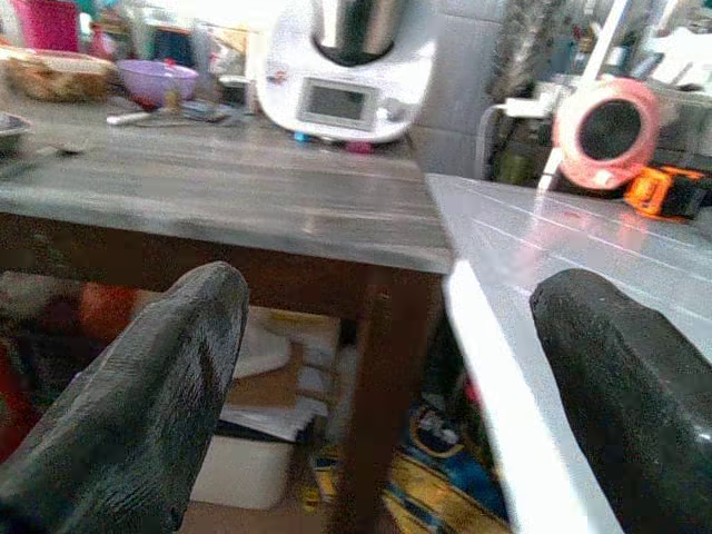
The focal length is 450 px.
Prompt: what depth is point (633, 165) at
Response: 64.2 cm

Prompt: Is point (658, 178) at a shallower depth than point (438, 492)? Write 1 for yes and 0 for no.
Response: 1

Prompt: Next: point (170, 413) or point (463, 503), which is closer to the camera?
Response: point (170, 413)

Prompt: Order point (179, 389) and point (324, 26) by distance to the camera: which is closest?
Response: point (179, 389)

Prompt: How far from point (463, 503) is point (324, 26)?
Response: 81.6 cm

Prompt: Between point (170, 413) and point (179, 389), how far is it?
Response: 0.4 cm

